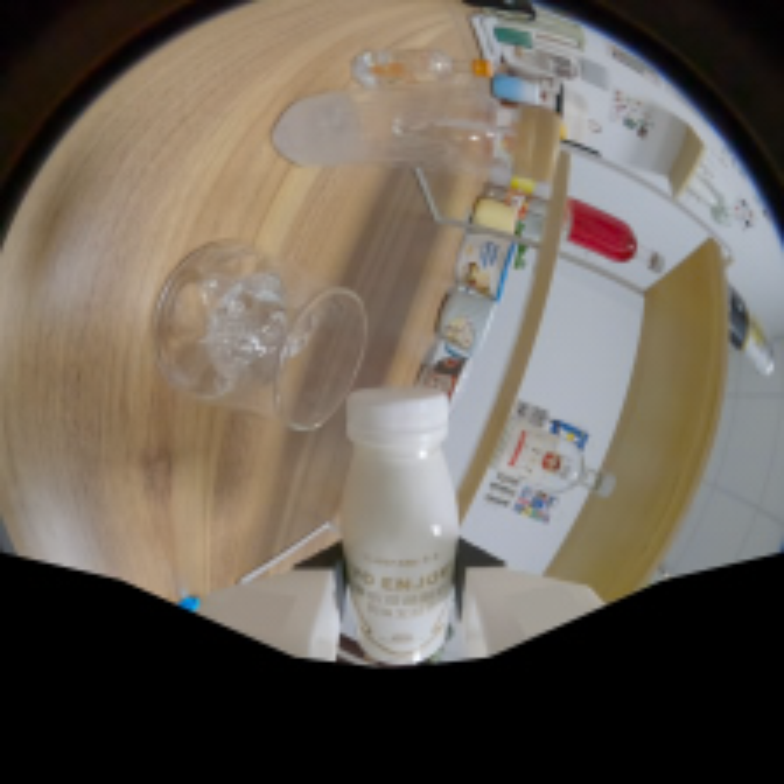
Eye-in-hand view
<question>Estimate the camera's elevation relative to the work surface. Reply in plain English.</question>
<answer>The camera is at 5.8 inches.</answer>
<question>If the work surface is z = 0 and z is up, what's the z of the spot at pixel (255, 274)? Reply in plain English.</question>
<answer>It's 2.1 inches up.</answer>
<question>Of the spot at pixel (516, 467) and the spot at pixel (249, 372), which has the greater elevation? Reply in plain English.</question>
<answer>The spot at pixel (516, 467) is higher.</answer>
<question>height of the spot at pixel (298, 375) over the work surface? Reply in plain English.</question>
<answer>It's 2.1 inches up.</answer>
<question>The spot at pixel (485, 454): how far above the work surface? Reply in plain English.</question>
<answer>It's 6.1 inches up.</answer>
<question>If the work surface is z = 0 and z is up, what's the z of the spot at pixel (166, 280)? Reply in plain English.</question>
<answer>It's 0.0 inches up.</answer>
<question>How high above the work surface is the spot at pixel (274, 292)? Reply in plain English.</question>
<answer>Its height is 2.6 inches.</answer>
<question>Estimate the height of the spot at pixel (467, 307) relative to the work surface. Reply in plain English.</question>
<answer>Its height is 1.9 inches.</answer>
